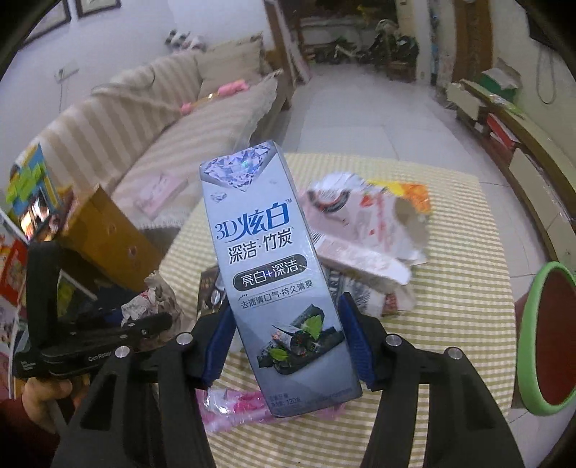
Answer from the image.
Prompt: Nearer to camera: the spot at pixel (136, 207), or the spot at pixel (412, 222)?
Response: The spot at pixel (412, 222).

Prompt: depth check: the spot at pixel (274, 226) beyond the spot at pixel (302, 143)?
Response: No.

Prompt: How far from the camera would you say the spot at pixel (126, 151) is?
Response: 75.1 cm.

Prompt: What distance separates the spot at pixel (422, 284) from the camera?
Response: 22.8 cm.

